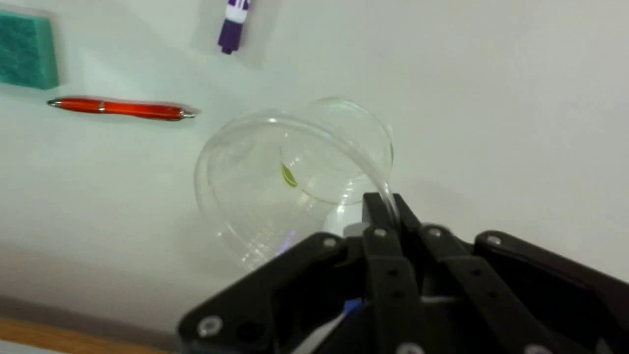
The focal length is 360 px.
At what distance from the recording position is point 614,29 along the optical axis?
315 millimetres

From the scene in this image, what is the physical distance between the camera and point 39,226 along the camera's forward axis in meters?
0.416

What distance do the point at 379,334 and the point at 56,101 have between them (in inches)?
15.28

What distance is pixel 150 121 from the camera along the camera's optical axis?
1.176 feet

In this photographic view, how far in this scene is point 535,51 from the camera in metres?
0.324

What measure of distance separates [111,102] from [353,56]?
9.26 inches

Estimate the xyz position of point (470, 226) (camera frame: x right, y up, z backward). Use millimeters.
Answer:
(174, -54, -412)

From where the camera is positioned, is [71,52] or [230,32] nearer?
[230,32]

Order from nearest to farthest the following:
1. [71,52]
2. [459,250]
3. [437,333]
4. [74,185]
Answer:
[437,333]
[459,250]
[71,52]
[74,185]

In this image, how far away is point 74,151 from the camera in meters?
0.373

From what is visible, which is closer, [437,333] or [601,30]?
[437,333]

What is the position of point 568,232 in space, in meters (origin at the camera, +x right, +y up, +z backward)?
(0.288, -0.061, -0.414)

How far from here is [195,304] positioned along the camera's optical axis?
0.473 m

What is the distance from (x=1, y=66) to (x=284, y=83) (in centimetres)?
24.7

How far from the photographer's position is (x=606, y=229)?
0.411 metres

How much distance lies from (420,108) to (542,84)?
113 mm

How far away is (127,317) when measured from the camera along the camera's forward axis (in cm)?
48.4
